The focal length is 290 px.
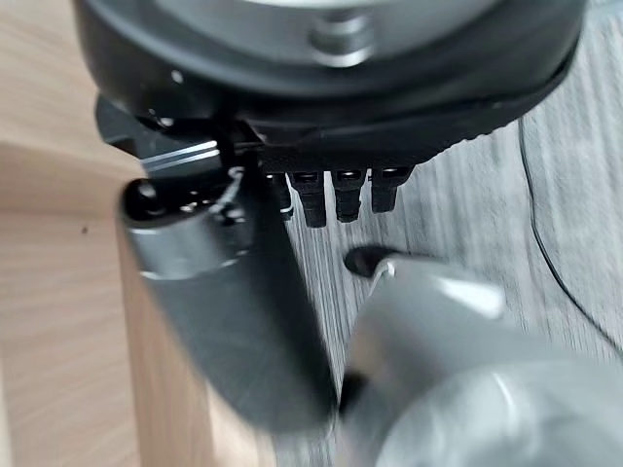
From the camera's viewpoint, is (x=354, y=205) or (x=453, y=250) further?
(x=453, y=250)

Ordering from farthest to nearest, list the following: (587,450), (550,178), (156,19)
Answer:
(550,178) → (587,450) → (156,19)

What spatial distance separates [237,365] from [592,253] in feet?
2.00

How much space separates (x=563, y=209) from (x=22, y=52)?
0.68 m

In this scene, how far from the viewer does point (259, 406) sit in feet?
0.24

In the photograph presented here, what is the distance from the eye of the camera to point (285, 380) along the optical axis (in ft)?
0.23

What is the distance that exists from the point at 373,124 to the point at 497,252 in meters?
0.55

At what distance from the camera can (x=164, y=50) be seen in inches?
1.63

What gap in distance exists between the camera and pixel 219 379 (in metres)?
0.07

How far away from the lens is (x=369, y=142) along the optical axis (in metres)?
0.06

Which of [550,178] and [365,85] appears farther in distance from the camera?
[550,178]

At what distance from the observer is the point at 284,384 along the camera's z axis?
0.236 ft

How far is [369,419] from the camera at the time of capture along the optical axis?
0.10m

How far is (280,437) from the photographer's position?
7.9cm

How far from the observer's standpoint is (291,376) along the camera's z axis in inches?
2.83

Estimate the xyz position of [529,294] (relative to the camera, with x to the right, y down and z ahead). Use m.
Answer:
(0.366, 0.084, 0.494)

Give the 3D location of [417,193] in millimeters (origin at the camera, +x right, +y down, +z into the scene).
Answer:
(196, -94, 539)

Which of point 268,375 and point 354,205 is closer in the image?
point 268,375

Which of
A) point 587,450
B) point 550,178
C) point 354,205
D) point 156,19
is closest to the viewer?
point 156,19

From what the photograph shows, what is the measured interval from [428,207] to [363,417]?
49.4cm

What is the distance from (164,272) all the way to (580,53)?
67.1 centimetres

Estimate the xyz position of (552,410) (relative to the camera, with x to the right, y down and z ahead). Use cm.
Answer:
(6.1, 4.2, 7.3)

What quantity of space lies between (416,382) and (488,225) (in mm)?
496
